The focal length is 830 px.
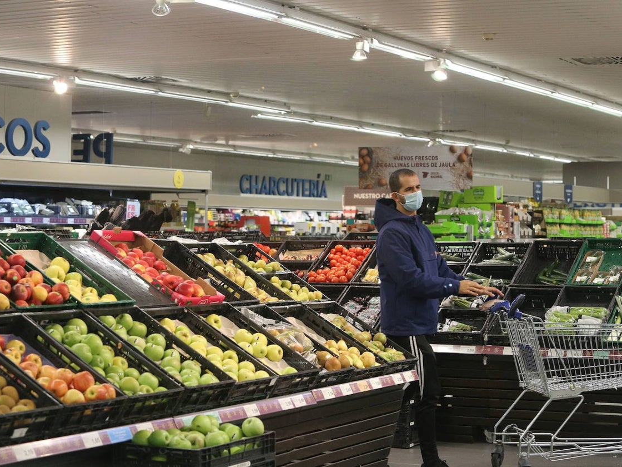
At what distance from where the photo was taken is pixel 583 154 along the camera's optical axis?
77.3 feet

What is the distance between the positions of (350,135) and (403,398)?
592 inches

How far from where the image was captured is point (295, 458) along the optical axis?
153 inches

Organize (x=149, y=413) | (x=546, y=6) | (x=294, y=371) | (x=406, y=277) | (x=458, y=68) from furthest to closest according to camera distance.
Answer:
(x=458, y=68)
(x=546, y=6)
(x=406, y=277)
(x=294, y=371)
(x=149, y=413)

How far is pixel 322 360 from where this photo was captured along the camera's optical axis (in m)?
4.31

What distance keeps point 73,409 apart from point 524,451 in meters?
3.39

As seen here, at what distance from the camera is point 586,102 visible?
13.8 metres

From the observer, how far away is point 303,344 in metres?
4.43

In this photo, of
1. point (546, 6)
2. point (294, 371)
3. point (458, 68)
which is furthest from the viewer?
point (458, 68)

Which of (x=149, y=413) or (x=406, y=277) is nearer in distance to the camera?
(x=149, y=413)

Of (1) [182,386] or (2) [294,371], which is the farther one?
(2) [294,371]

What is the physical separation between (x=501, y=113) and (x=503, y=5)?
799 centimetres

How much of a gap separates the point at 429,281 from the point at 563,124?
14182 millimetres

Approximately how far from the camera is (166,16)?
907cm

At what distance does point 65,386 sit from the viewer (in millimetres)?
3026

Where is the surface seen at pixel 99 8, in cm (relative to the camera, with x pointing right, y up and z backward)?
(-223, 238, -873)

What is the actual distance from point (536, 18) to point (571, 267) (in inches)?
150

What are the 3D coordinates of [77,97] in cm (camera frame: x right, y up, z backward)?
(-423, 246, -1497)

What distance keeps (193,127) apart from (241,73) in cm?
664

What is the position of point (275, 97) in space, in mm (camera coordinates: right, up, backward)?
(-641, 2441, -14786)

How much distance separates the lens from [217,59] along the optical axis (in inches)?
450

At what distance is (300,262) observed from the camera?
7.72 metres

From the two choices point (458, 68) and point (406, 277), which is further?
point (458, 68)
